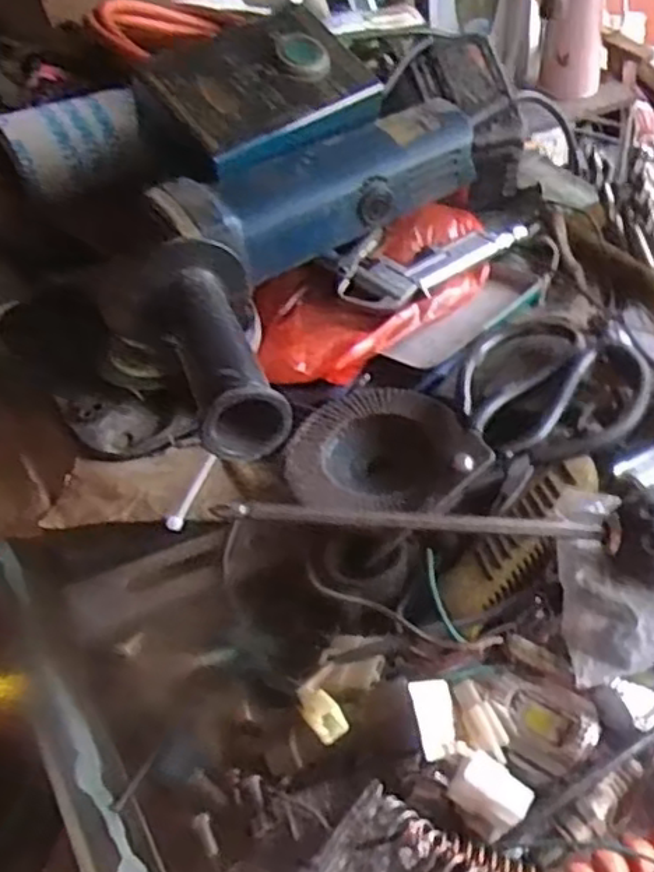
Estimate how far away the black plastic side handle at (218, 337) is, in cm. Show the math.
Opposite edges: (172, 240), (250, 462)
Actual span ≈ 12.5 cm
Span in the image = √((250 - 172)² + (462 - 240)²) = 235 px
Focal length ≈ 810 px
Distance from the camera = focal length · actual span / span in the image = 810 · 12.5 / 235 = 43.1 cm
